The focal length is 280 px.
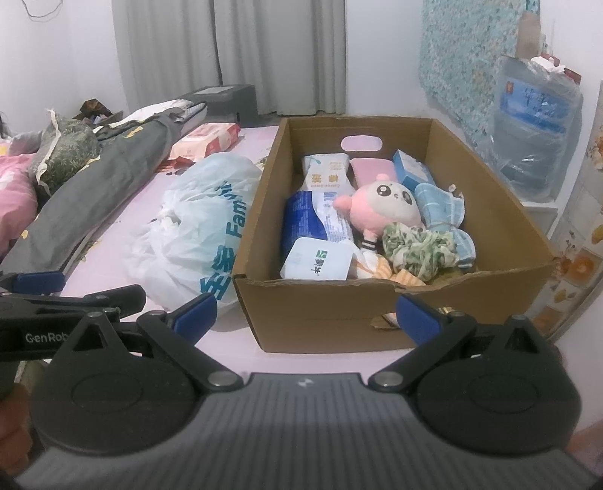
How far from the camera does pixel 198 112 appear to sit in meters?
0.815

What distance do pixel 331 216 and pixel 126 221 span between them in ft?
1.272

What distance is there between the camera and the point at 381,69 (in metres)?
1.886

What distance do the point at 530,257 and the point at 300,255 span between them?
245mm

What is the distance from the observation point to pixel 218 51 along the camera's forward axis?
2089 millimetres

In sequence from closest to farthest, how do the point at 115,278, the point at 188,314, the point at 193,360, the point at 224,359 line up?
the point at 193,360
the point at 188,314
the point at 224,359
the point at 115,278

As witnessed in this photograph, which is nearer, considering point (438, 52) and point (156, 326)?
point (156, 326)

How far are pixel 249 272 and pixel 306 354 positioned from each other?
11.8 centimetres

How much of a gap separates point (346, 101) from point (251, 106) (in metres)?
0.815

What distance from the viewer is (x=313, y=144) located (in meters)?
0.516

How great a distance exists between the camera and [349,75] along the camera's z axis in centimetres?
199.8

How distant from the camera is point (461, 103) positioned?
1280 millimetres

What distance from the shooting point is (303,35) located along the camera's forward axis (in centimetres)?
195.7

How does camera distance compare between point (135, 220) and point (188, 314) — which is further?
point (135, 220)

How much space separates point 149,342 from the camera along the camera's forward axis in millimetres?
70

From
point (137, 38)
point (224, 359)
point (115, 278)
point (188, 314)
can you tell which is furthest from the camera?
point (137, 38)

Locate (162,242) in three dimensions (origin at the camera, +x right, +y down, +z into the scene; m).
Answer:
(-0.157, 0.016, 0.278)

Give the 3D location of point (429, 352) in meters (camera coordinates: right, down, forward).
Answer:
(0.033, 0.033, 0.065)

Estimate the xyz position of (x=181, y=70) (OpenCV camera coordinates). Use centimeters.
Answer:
(-118.1, -148.0, 215.4)

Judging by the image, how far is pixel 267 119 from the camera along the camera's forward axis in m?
2.429

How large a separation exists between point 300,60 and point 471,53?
1484mm

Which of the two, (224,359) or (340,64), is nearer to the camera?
(224,359)

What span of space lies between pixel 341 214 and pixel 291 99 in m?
2.290
